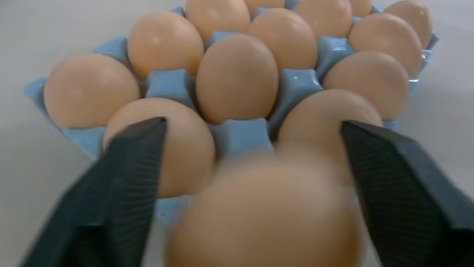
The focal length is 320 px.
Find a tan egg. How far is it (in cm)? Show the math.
Position in the image: (88, 86)
Opposite edges: (51, 119), (121, 62)
Apparent size = sqrt((121 - 51)^2 + (119 - 62)^2) = 90 px
Real size ≈ 3.7 cm
Depth = focal length * real size / apparent size = 320 * 3.7 / 90 = 13.2 cm
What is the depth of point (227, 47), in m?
0.142
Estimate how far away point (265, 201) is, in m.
0.075
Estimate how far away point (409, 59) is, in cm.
18.0
